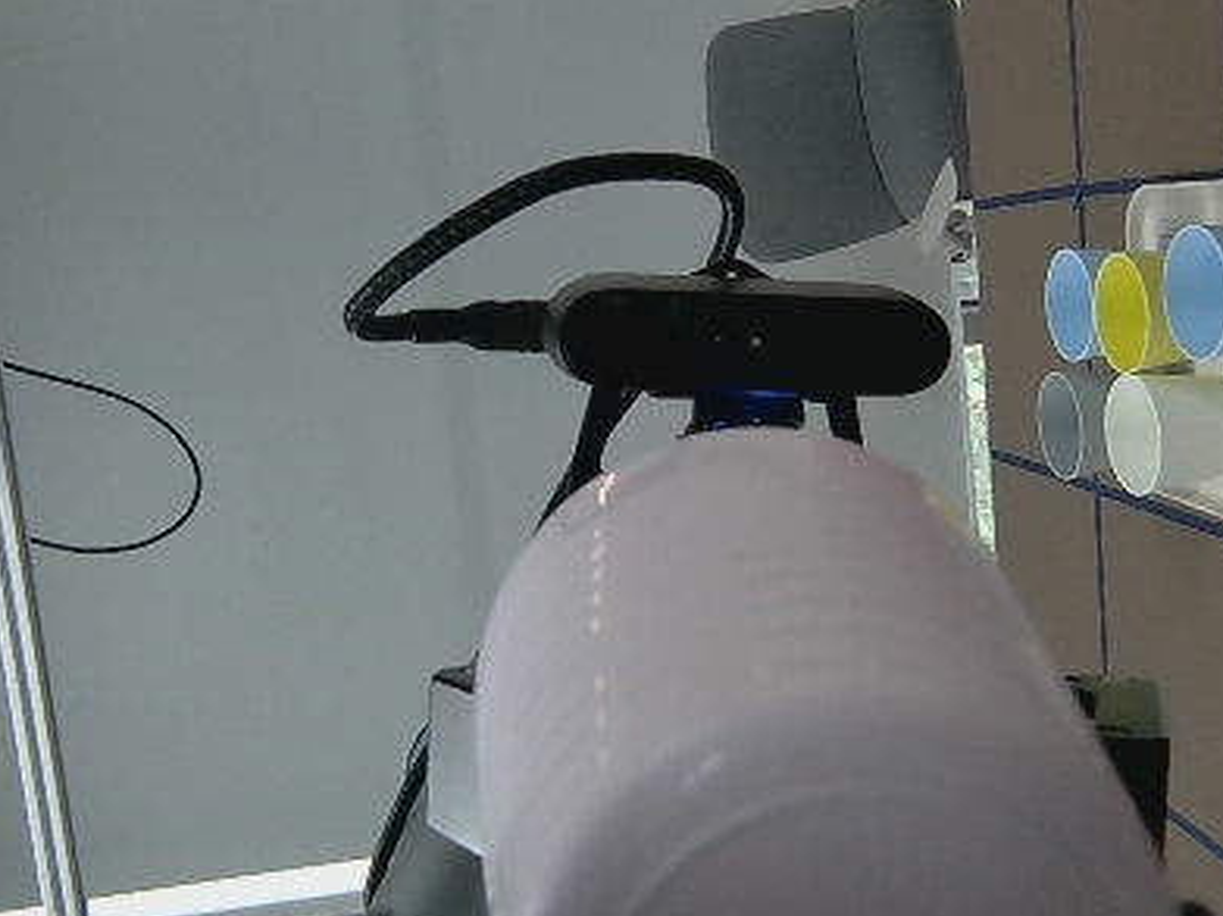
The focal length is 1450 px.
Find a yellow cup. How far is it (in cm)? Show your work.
Location: (1133, 329)
Edge pixels: (1123, 256), (1145, 366)
Apparent size = √((1145 - 1123)² + (366 - 256)²) = 112 px
Actual size ≈ 7.0 cm
Depth = focal length × actual size / apparent size = 1450 × 7.0 / 112 = 90.6 cm
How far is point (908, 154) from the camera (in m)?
1.963
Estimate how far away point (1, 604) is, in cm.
125.2
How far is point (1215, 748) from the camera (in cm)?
103.3
